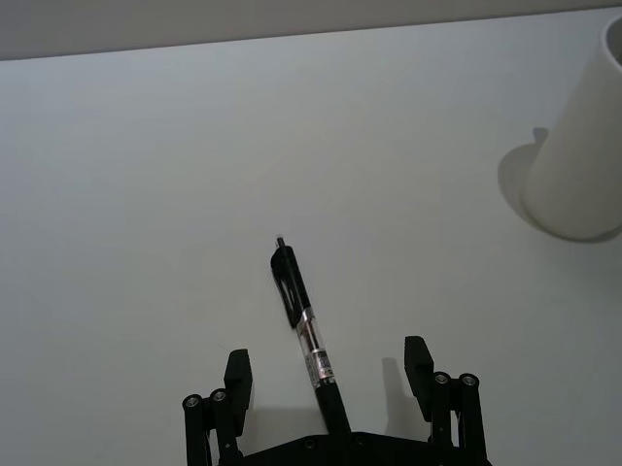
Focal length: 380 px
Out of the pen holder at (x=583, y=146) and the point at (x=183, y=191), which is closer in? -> The pen holder at (x=583, y=146).
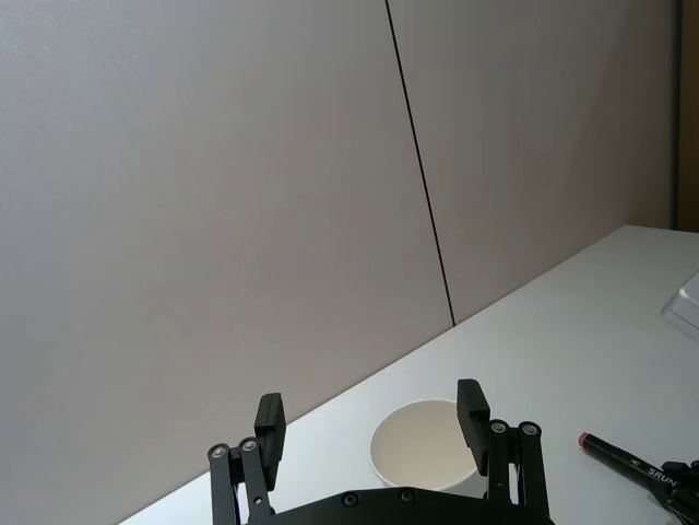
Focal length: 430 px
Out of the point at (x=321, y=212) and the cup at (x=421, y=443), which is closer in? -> The cup at (x=421, y=443).
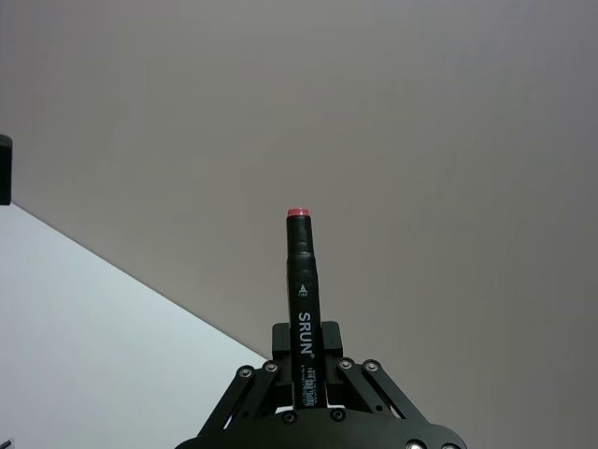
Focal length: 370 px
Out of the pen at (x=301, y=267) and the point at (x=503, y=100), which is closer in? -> The pen at (x=301, y=267).
